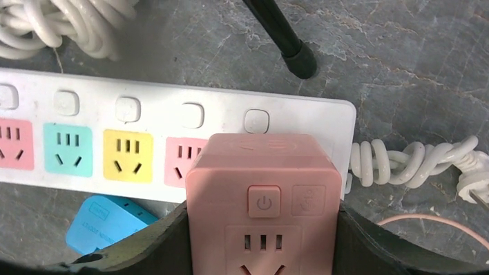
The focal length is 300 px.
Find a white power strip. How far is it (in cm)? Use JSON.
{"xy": [164, 110], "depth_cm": 18.9}
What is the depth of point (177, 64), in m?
0.21
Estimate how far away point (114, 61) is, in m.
0.22
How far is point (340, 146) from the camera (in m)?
0.19
